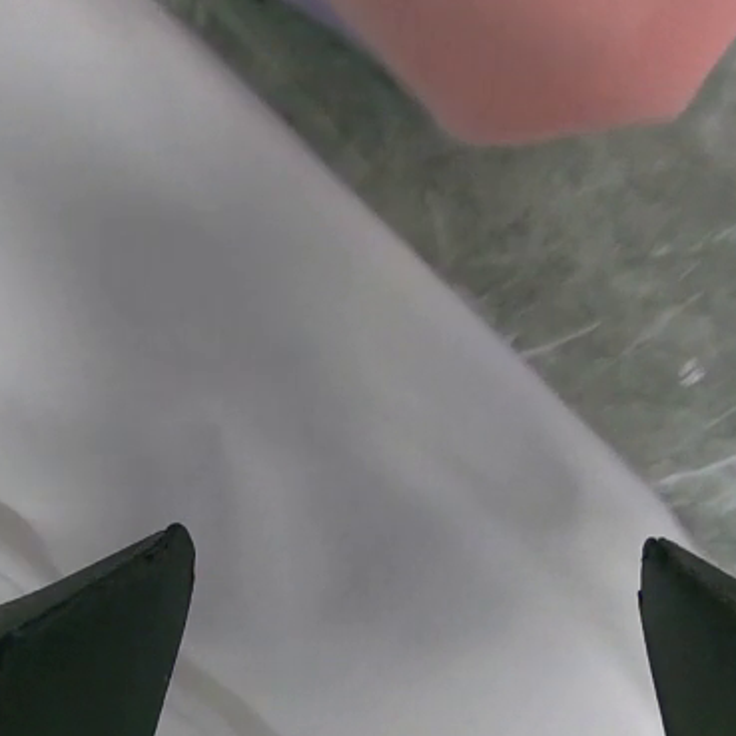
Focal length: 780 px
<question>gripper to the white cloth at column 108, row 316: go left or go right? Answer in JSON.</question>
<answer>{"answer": "left"}</answer>
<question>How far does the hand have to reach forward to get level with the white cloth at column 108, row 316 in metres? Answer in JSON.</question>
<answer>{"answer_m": 0.035}</answer>
